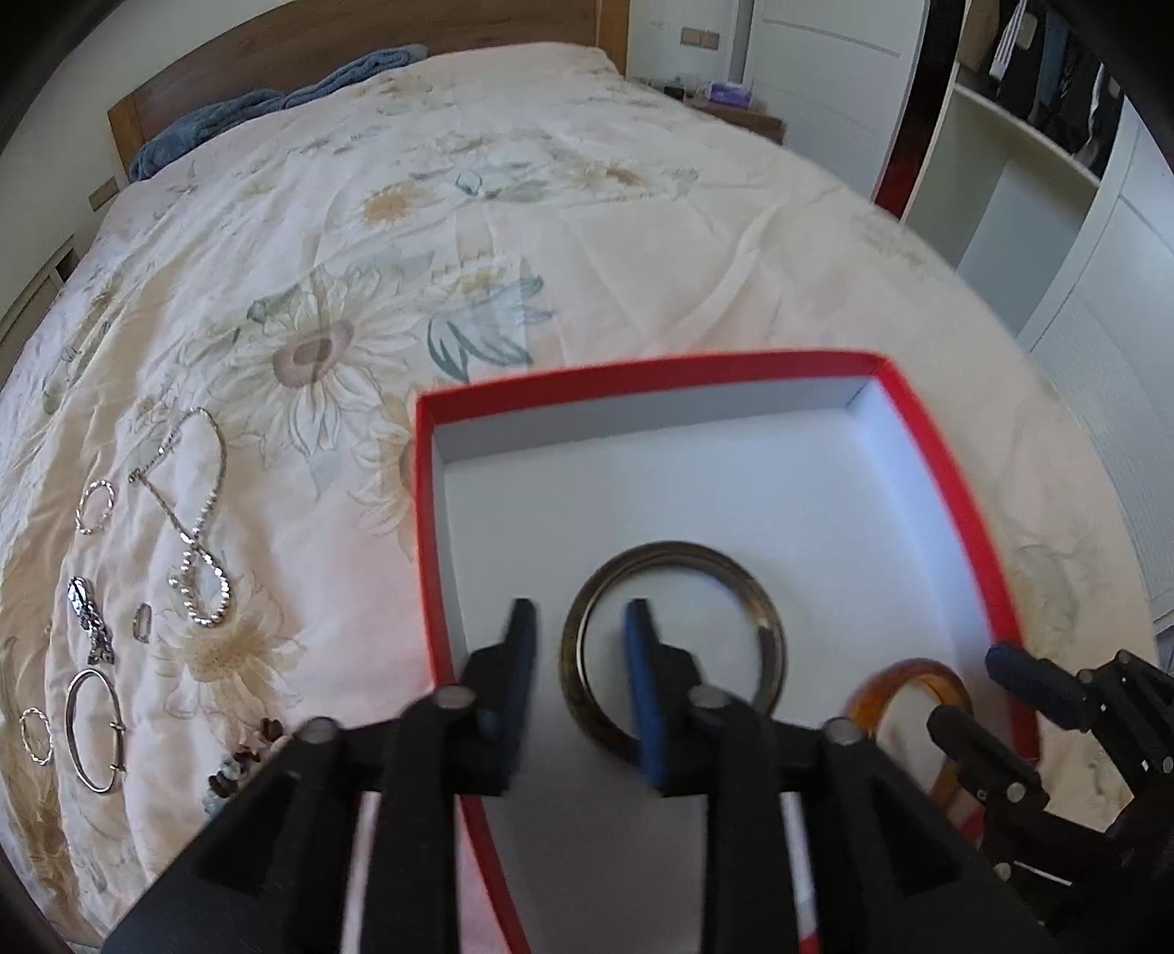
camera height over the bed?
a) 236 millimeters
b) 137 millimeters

b

